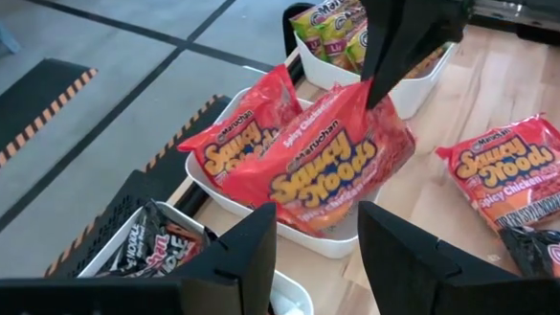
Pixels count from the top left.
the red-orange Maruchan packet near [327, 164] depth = 23.6 cm
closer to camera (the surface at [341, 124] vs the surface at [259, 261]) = The surface at [259, 261]
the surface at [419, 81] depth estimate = 36.0 cm
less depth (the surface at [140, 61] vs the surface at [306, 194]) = The surface at [306, 194]
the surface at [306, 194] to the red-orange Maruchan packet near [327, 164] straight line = 3.0 cm
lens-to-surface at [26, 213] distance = 146.4 cm
